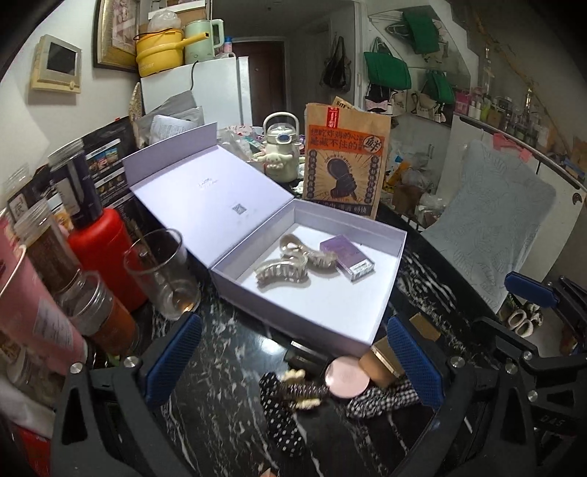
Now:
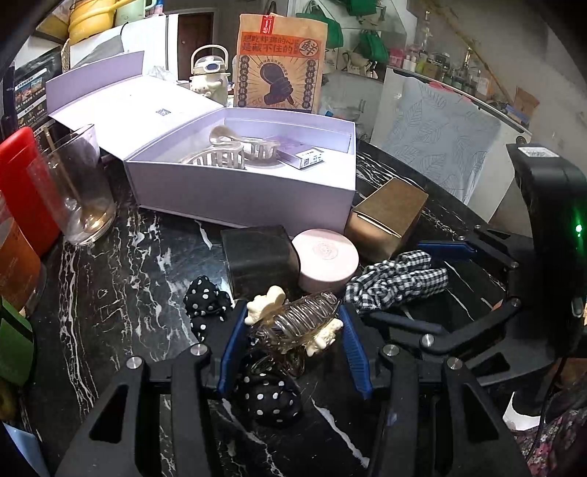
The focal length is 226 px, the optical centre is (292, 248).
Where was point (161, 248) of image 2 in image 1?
[238, 342]
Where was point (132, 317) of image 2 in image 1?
[215, 387]
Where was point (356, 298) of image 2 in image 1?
[352, 408]
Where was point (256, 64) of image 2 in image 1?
[323, 159]
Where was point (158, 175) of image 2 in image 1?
[238, 290]
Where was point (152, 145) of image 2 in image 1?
[230, 253]
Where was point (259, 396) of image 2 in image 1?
[283, 448]
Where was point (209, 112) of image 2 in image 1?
[280, 208]
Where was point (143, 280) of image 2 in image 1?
[224, 363]
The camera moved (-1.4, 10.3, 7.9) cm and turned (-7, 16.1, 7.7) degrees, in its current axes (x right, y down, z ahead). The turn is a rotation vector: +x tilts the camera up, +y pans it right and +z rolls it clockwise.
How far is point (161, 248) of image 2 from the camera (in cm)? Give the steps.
Same point in image 1: (238, 342)
Lens distortion: too large to triangulate
Estimated depth ≈ 17.4 cm
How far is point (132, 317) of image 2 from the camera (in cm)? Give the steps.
Same point in image 1: (215, 387)
Lens distortion: too large to triangulate
Estimated depth ≈ 12.8 cm
